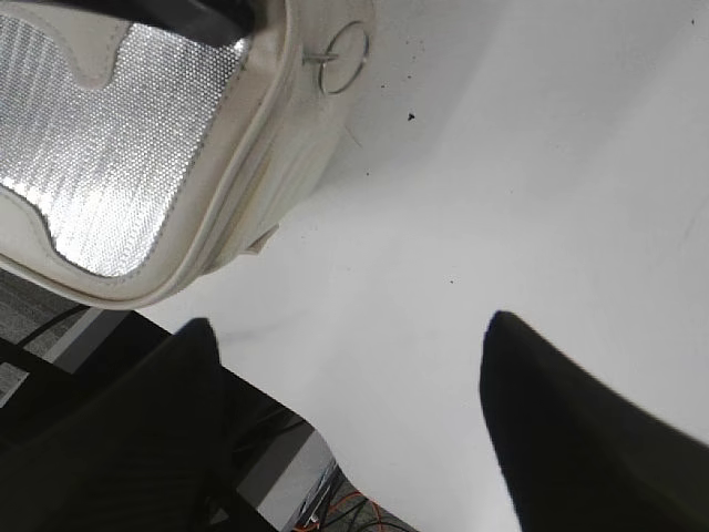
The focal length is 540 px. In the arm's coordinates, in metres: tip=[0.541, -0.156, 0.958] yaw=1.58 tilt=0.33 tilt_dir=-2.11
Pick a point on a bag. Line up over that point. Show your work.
Bag: at (158, 149)
Going straight down, the gripper lands at: (436, 218)
Offset right in the image ≈ -0.076 m
Offset up in the image ≈ 0.042 m
Image right, in the arm's axes = (cos(yaw), sin(yaw)) = (cos(1.58), sin(1.58)) = (-0.009, 1.000)
Image up, in the arm's axes = (-sin(yaw), cos(yaw)) = (-1.000, -0.009)
Move = offset right * image right + offset up * image up = -0.076 * (-0.009, 1.000) + 0.042 * (-1.000, -0.009) = (-0.041, -0.076) m
Target = tip + move = (0.541, -0.156) + (-0.041, -0.076) = (0.500, -0.232) m
Distance to move = sqrt((-0.041)^2 + (-0.076)^2) = 0.086 m
Lined up before the move (within 0.02 m)? 0.086 >= 0.02, so no
